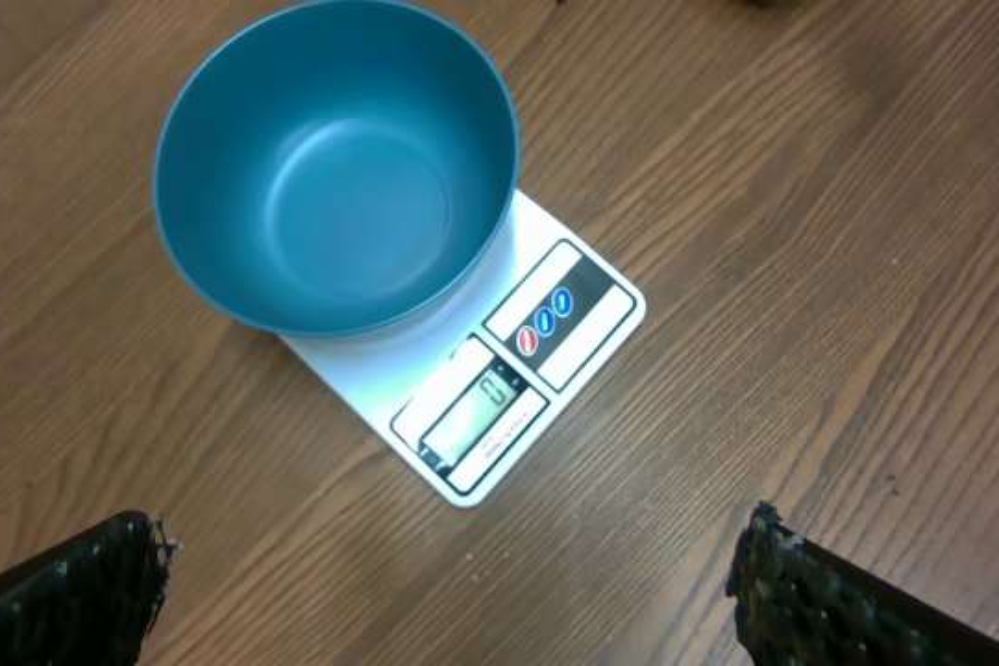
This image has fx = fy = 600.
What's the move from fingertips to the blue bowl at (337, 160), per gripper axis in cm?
6.4 centimetres to the left, 1.2 centimetres up, 27.0 centimetres forward.
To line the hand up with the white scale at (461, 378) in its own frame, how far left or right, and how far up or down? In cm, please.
0.4 centimetres to the right, 8.9 centimetres down.
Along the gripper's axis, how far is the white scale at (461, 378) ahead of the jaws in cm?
Approximately 20.5 centimetres.
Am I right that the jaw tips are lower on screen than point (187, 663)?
No.
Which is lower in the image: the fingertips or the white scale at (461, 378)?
The fingertips.
